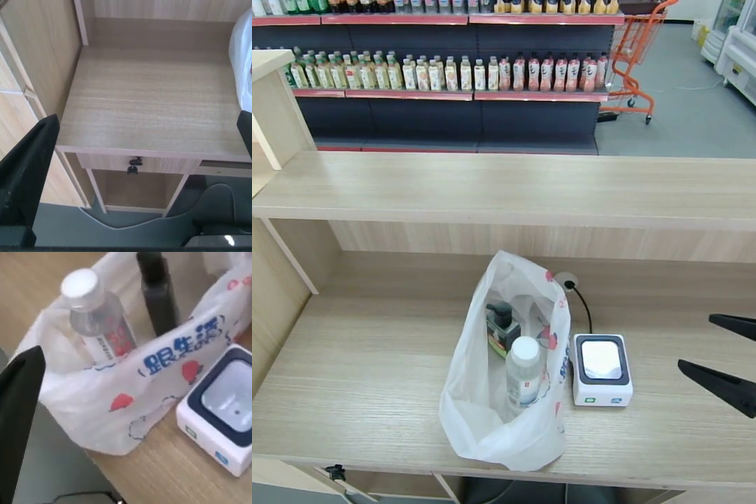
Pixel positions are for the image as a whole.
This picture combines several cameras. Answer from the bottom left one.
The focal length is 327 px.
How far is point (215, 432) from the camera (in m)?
0.34
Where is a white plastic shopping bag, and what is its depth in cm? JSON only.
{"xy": [125, 409], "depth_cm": 36.6}
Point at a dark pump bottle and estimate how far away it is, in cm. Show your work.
Position in the image: (158, 289)
Edges: (142, 289), (171, 282)
Size in the image = √((171 − 142)² + (289 − 282)²) = 30 px
Physical size ≈ 3.8 cm
Depth = focal length × physical size / size in the image = 327 × 3.8 / 30 = 41.4 cm
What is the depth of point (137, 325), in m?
0.49
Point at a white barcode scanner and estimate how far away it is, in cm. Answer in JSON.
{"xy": [239, 405], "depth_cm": 34.5}
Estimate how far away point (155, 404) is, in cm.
38.9
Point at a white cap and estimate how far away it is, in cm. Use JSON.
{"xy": [82, 285], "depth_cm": 29.7}
